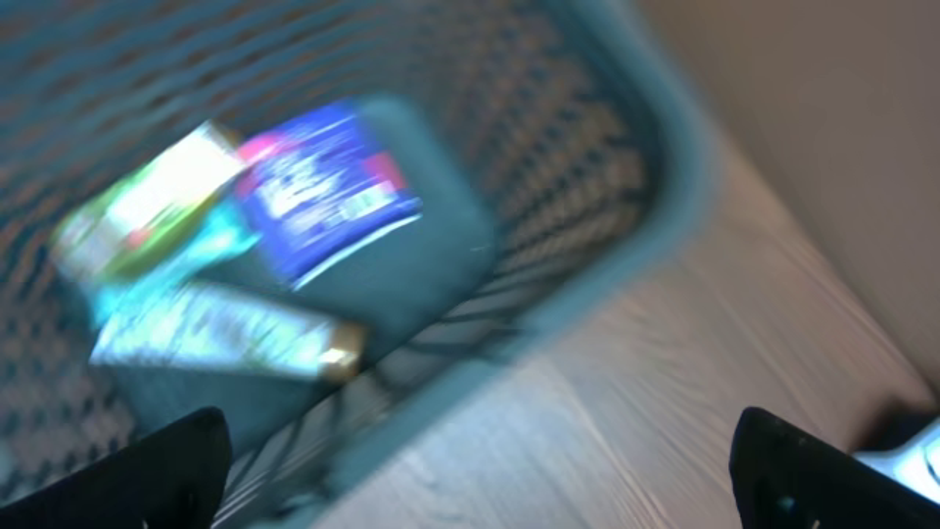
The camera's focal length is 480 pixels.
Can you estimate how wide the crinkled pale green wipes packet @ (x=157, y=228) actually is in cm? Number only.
9.1

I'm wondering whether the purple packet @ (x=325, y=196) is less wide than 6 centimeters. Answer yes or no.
No.

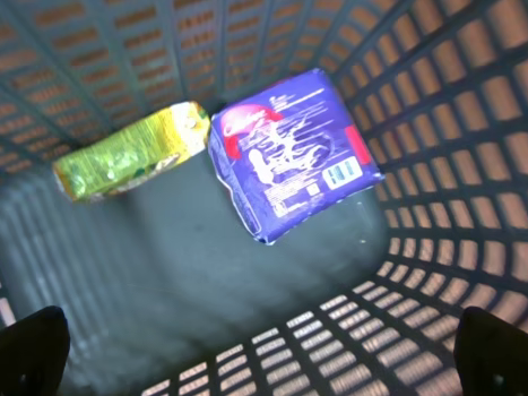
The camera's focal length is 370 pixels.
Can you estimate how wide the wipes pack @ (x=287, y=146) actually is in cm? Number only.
12.6

